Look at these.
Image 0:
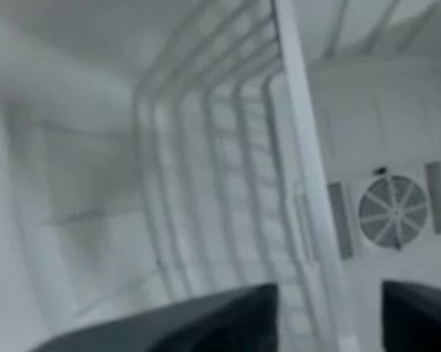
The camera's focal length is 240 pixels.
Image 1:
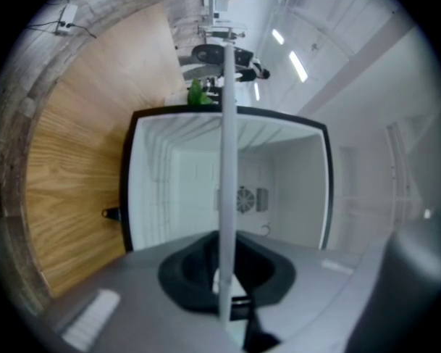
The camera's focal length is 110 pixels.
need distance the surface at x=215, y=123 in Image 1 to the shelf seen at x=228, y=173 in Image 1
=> My estimate is 16.2 centimetres.
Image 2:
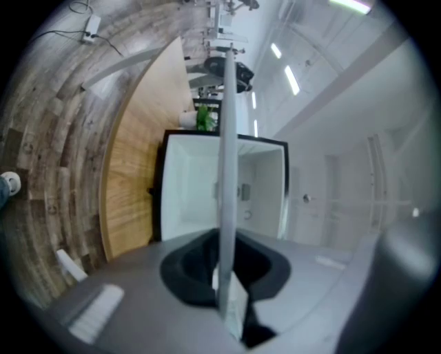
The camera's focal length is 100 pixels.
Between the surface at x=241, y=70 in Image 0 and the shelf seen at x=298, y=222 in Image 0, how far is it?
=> Around 16.2 centimetres, point to point.
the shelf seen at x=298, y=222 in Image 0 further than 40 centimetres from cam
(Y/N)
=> N.
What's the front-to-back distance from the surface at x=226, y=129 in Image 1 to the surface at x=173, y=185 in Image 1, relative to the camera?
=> The surface at x=173, y=185 in Image 1 sits 26.8 centimetres further back.
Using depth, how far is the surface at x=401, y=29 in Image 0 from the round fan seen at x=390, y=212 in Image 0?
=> The distance is about 18.3 centimetres.
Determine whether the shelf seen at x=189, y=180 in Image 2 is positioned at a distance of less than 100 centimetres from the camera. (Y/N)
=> Y.
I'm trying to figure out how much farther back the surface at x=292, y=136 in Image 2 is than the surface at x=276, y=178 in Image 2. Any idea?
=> The surface at x=292, y=136 in Image 2 sits 117.1 centimetres further back.
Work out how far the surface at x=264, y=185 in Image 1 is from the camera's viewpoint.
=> The depth is 37.7 centimetres.
